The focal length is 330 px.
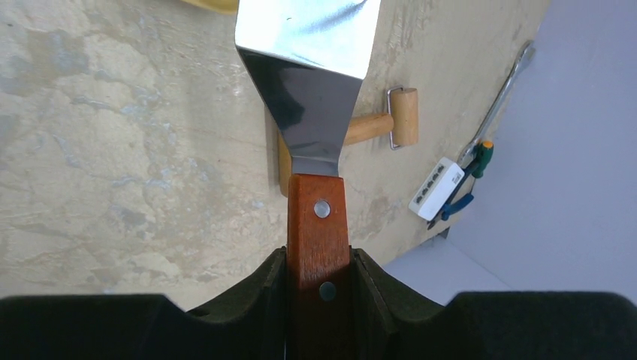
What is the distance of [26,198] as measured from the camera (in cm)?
20.9

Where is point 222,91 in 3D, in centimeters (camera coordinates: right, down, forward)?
(-7.9, -7.2, 25.2)

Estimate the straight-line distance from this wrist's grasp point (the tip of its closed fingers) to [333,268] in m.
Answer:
0.04

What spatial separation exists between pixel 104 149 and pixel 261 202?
151 millimetres

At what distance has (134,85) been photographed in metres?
0.21

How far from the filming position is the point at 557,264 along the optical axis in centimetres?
58.6

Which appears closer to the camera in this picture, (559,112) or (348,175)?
(348,175)

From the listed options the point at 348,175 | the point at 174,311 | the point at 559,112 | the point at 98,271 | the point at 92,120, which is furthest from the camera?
the point at 559,112

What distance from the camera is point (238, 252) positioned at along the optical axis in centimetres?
35.5

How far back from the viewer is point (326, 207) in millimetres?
122

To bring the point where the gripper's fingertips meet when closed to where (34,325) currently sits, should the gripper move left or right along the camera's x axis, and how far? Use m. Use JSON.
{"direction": "left", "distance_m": 0.027}

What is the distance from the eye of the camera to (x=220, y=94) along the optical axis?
9.92 inches

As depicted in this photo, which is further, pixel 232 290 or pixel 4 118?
pixel 4 118

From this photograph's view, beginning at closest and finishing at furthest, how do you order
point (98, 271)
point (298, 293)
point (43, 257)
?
point (298, 293) → point (43, 257) → point (98, 271)

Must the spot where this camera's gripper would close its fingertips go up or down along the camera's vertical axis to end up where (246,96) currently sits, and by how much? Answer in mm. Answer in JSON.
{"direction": "up", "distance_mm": 98}

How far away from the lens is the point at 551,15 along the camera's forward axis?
0.50 meters

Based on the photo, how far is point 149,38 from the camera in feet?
0.67

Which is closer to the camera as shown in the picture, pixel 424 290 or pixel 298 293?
pixel 298 293

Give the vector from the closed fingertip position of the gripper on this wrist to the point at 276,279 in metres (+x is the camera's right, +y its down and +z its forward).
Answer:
(-0.012, 0.001, -0.055)

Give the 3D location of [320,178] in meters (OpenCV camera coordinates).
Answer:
(-0.002, -0.003, 0.127)

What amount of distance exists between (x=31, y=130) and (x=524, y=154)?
665mm

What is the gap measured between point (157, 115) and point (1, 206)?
0.11 meters

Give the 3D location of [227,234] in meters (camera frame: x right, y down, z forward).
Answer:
(-0.098, 0.051, 0.332)

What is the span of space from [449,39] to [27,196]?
0.43 m

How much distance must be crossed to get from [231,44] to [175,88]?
0.170 ft

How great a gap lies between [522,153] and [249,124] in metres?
0.52

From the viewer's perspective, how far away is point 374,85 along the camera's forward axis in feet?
1.15
